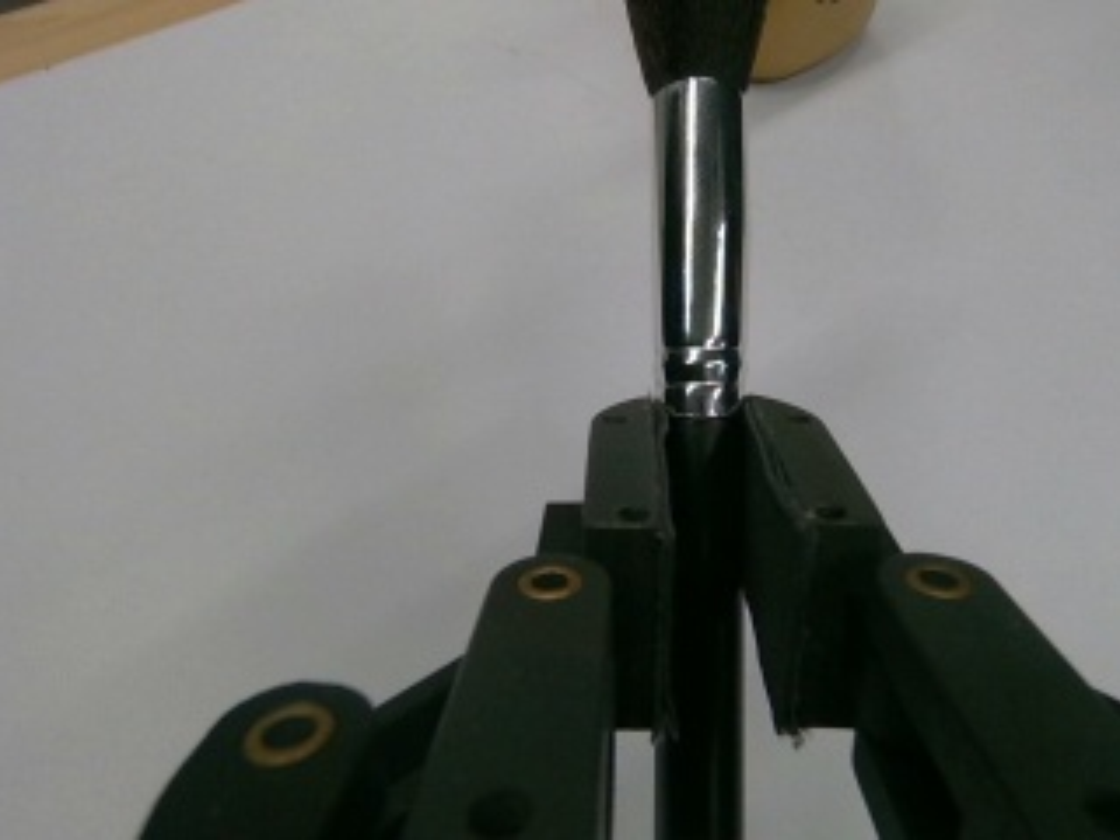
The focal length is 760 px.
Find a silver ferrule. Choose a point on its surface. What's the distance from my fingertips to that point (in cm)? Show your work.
Where the fingertips would meet: pixel (688, 469), depth ≈ 11.4 cm
Silver ferrule: pixel (698, 106), depth ≈ 8.7 cm
Ahead = object depth - fingertip depth = 8.7 - 11.4 = -2.7 cm
Right of the fingertips ≈ -0.1 cm
Down from the fingertips ≈ -4.4 cm
Straight-line distance = √(ahead² + right² + down²) = √((-2.7)² + (-0.1)² + (-4.4)²) = 5.2 cm
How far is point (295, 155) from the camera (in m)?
0.26
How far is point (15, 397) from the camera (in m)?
0.21
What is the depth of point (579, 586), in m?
0.07
